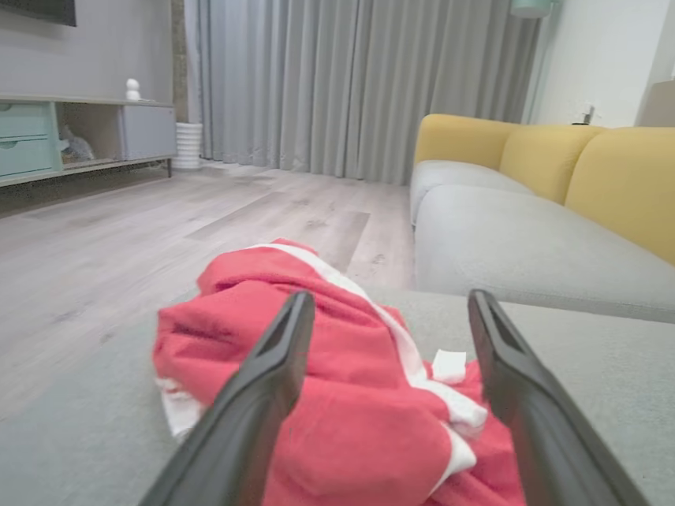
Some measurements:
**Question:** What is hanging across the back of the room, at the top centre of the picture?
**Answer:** Grey curtains

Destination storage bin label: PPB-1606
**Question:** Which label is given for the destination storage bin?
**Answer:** PPB-1606

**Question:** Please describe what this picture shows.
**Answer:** A gripper is positioned over a crumpled red garment with white trim on a grey surface, in a living room with a yellow and grey sofa, grey curtains and a low cabinet.

**Question:** Nearer to camera: point (134, 73), or the garment @ (359, 414)?
**Answer:** garment @ (359, 414)

